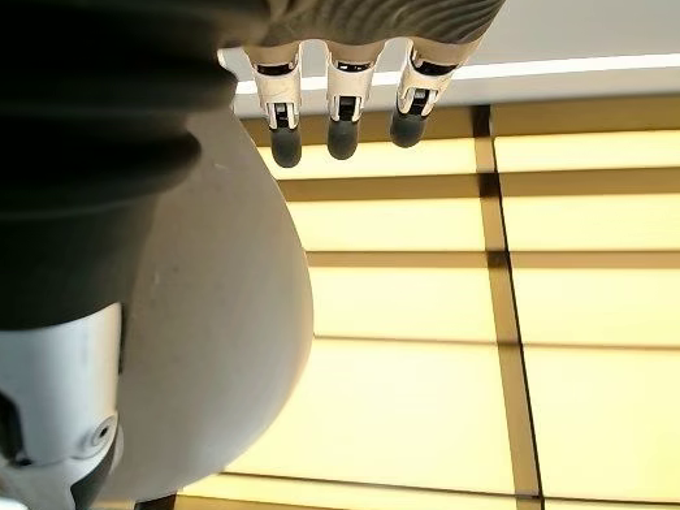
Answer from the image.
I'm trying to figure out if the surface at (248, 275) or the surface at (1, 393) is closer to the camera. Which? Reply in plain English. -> The surface at (1, 393) is closer to the camera.
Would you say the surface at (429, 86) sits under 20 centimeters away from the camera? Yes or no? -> yes
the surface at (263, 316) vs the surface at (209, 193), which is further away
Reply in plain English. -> The surface at (263, 316) is more distant.
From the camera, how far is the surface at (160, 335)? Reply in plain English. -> Approximately 10.9 centimeters.
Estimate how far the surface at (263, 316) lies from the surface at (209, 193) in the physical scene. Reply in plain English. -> About 4.3 centimeters apart.
